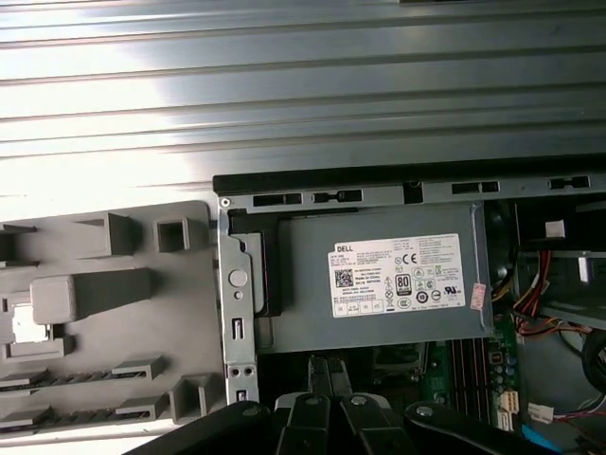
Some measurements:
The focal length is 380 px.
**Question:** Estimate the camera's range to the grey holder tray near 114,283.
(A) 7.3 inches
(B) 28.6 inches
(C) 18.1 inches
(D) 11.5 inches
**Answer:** (D)

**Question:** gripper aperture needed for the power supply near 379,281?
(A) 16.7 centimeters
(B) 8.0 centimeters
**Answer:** (B)

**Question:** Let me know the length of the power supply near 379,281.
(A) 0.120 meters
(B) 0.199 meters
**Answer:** (A)

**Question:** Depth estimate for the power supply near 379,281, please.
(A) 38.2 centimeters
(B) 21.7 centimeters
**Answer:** (B)

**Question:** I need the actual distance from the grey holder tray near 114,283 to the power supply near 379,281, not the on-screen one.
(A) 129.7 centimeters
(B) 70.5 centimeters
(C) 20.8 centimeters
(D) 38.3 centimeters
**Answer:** (C)

